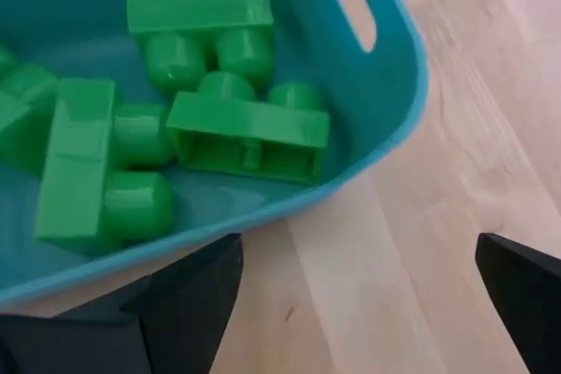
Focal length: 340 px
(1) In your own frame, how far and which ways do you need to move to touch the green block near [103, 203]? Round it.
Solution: Left 9 cm, up 1 cm, forward 2 cm
